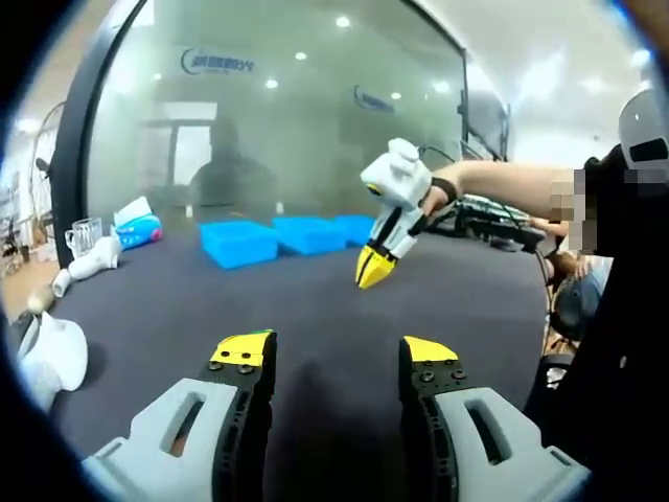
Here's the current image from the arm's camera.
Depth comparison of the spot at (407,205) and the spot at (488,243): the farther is the spot at (488,243).
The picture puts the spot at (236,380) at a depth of 63 mm.
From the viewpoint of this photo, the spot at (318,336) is 208 mm away.
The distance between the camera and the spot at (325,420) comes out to 111 mm.
